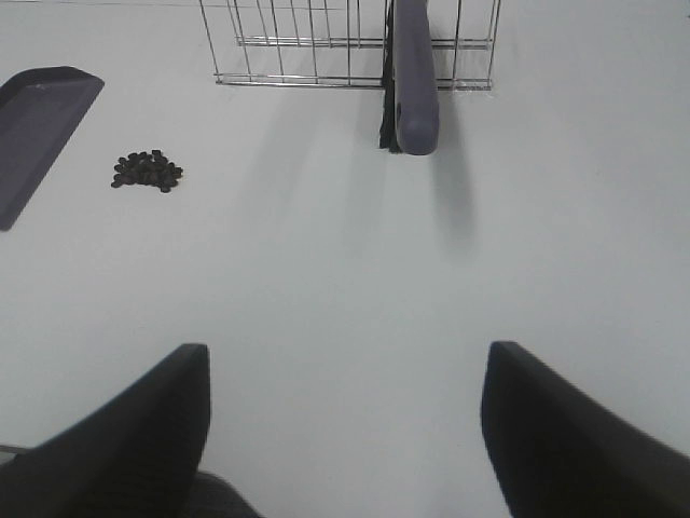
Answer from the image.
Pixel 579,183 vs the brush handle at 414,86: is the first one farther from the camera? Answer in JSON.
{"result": true}

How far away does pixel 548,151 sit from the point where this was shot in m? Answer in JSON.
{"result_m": 0.502}

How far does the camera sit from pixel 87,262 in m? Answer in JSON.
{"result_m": 0.446}

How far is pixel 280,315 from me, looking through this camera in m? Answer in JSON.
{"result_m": 0.404}

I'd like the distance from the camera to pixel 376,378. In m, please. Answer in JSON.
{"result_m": 0.369}

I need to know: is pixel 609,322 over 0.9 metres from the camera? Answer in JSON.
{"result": false}

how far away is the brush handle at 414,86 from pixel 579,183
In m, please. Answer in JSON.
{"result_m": 0.213}

